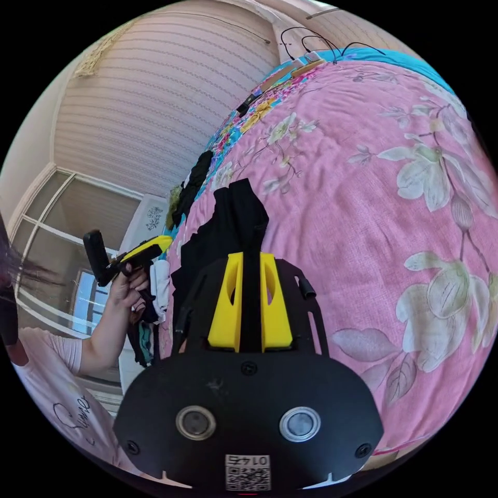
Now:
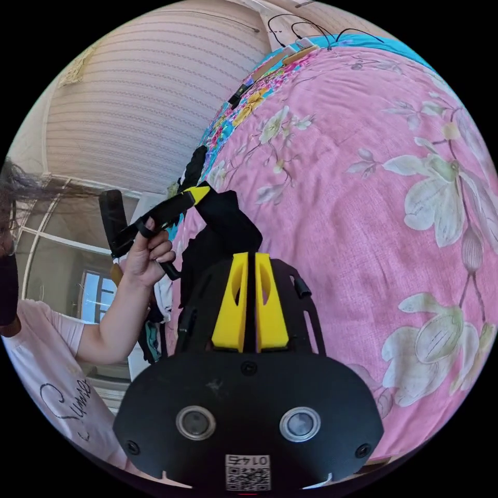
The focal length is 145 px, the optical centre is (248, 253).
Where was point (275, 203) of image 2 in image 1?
[282, 192]
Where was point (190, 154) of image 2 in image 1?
[194, 159]
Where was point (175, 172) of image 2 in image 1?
[179, 176]
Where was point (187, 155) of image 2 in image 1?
[191, 161]
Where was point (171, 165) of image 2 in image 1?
[176, 169]
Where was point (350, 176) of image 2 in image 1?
[350, 165]
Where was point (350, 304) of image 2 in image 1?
[359, 268]
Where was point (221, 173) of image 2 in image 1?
[228, 172]
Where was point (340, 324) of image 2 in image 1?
[351, 289]
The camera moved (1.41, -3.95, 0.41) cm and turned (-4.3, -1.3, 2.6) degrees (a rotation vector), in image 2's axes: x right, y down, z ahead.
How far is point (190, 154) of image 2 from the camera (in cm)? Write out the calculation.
Match in image 1: (194, 159)
Lens distortion: too large to triangulate
Depth by eye ≈ 127.9 cm
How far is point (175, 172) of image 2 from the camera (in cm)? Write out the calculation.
Match in image 1: (179, 176)
Lens distortion: too large to triangulate
Depth by eye ≈ 142.8 cm
